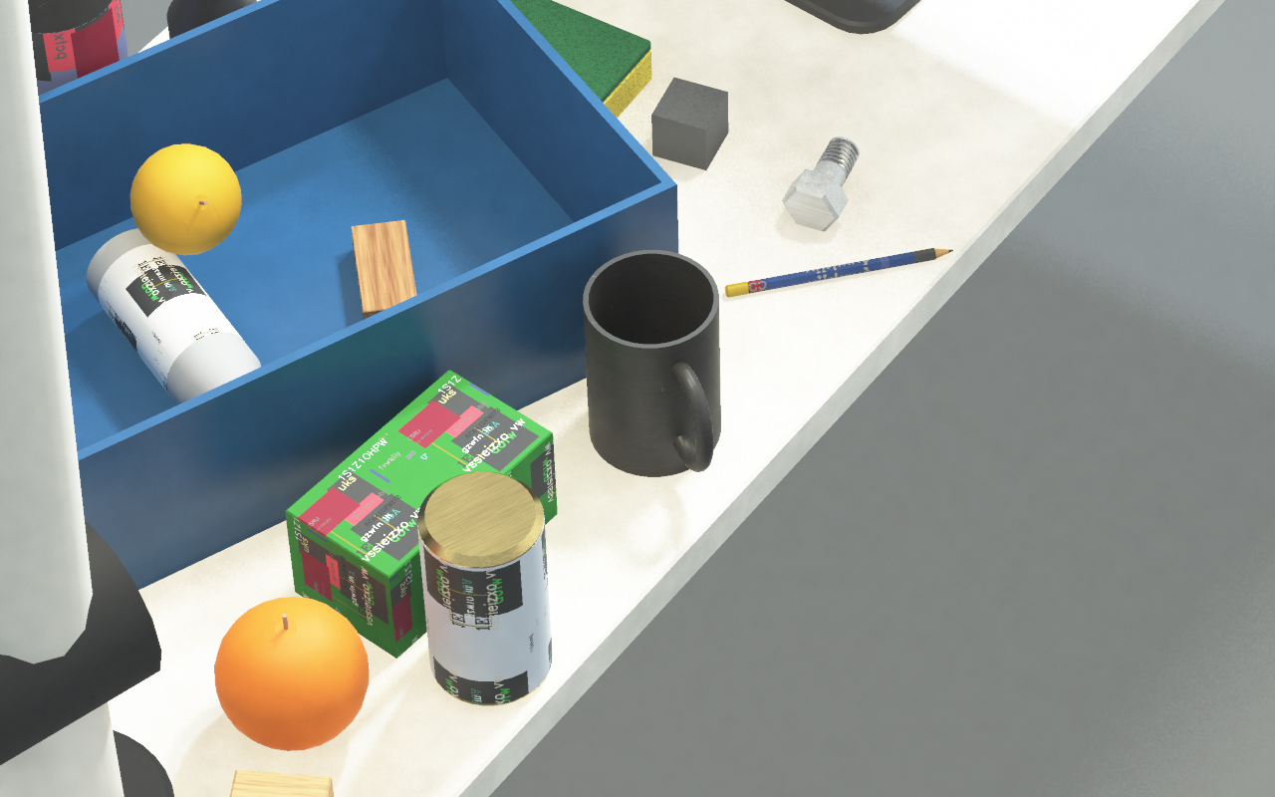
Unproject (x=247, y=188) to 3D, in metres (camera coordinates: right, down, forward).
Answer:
(-0.230, -0.124, 2.755)

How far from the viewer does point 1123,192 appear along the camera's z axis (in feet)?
12.685

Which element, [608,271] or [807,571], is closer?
[608,271]

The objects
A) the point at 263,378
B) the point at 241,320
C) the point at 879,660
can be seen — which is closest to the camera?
the point at 263,378

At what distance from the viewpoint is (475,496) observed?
242.9 centimetres

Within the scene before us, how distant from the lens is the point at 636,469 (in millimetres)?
2595

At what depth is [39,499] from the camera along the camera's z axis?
216.8 cm

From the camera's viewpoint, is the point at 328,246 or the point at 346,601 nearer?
the point at 346,601

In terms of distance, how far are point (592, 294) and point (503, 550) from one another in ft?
0.691

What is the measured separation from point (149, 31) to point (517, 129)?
4.389 feet

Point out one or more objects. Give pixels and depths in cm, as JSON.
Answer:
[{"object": "mug", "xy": [652, 363], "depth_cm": 252.9}, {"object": "pencil", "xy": [834, 271], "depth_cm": 269.3}]

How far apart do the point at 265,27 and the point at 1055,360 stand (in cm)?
119.1

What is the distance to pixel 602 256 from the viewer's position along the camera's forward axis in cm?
258.7

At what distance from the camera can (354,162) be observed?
9.080 feet

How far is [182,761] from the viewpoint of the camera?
2.470 m

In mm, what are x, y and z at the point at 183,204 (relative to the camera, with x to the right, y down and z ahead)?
(-255, -109, 2621)

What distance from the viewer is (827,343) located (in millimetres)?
2663

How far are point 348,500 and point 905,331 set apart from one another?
0.375 metres
